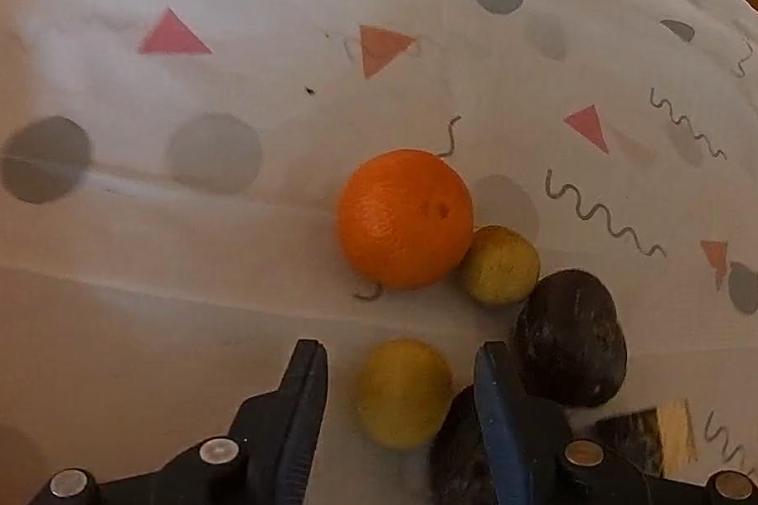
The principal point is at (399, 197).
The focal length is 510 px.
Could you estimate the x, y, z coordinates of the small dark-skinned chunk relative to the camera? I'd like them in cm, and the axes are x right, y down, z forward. (7.6, 6.6, 13.2)
